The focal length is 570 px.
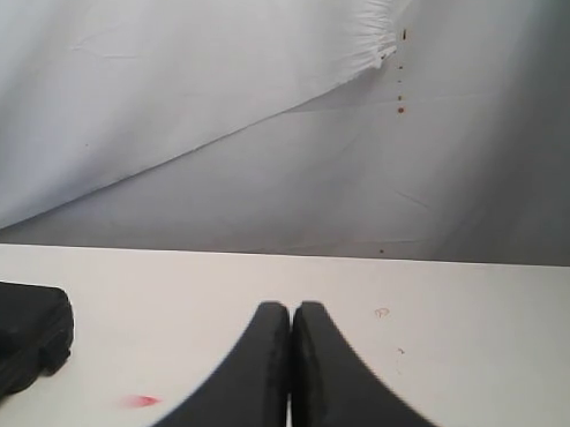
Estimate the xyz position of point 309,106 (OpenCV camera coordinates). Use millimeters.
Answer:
(41, -175, 930)

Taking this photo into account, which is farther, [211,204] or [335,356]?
[211,204]

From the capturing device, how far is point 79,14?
2.952ft

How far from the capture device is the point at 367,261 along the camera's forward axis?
70.6 centimetres

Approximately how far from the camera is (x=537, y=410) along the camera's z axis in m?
0.454

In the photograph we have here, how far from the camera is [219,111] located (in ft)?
3.091

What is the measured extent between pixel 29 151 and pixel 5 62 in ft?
0.491

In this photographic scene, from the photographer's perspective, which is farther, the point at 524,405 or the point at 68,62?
the point at 68,62

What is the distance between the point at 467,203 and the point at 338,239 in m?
0.228

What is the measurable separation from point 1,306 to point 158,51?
0.546m

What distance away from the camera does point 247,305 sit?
1.972 feet

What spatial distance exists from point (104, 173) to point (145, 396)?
1.994 feet

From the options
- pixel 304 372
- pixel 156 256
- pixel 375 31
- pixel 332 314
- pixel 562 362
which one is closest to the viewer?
pixel 304 372

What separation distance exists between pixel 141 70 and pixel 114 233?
0.997ft

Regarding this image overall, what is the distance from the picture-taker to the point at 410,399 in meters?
0.463

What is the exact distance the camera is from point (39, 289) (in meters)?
0.518

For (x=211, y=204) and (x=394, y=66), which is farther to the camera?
(x=211, y=204)

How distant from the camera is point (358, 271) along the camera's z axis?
67.8cm

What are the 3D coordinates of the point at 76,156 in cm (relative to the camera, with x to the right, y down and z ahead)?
(-35.9, -9.9, 98.4)

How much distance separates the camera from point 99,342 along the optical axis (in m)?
0.535

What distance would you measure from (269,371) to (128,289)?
1.896ft

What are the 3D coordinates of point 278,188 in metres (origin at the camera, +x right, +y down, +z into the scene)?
(-0.011, -0.043, 0.987)

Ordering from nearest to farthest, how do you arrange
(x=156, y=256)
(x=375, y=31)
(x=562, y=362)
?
(x=562, y=362)
(x=156, y=256)
(x=375, y=31)
